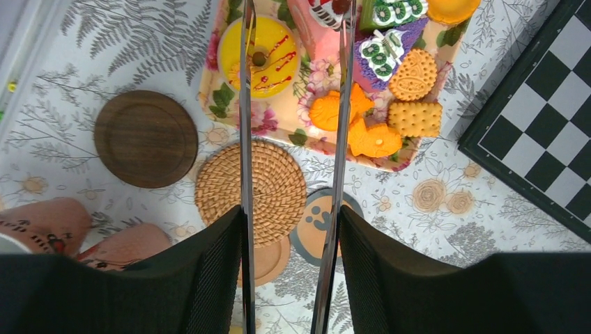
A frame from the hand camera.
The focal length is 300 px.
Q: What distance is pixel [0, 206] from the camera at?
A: 10.7 in.
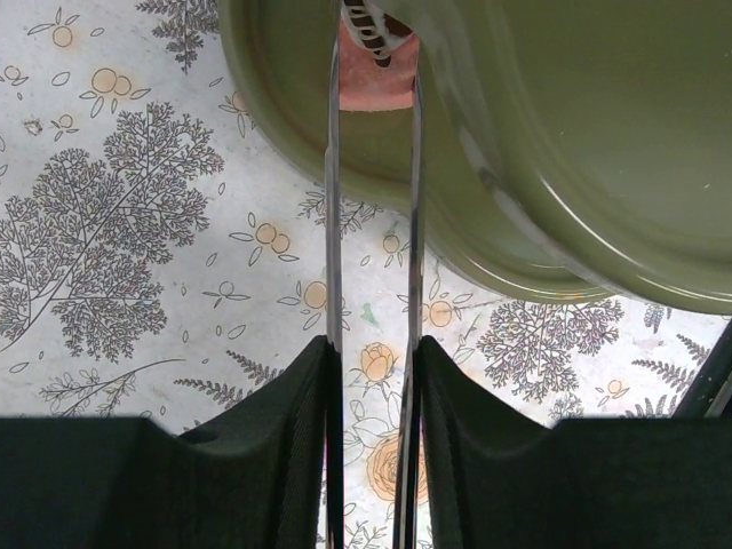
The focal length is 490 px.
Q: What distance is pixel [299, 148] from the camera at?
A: 8.5 in.
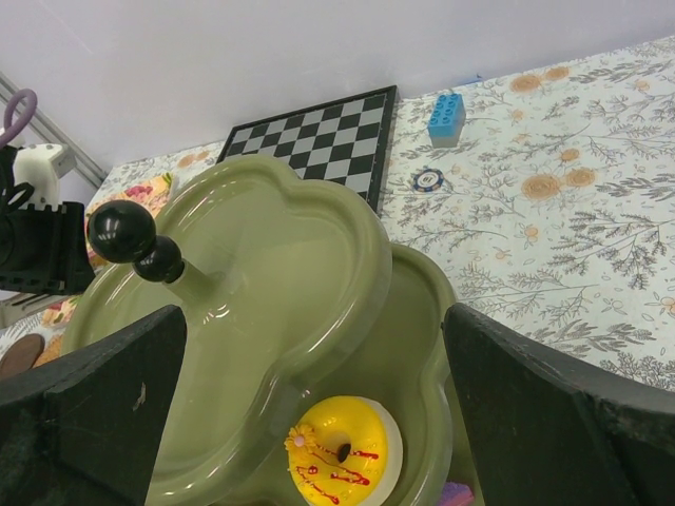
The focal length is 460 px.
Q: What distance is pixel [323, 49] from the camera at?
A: 27.5 in.
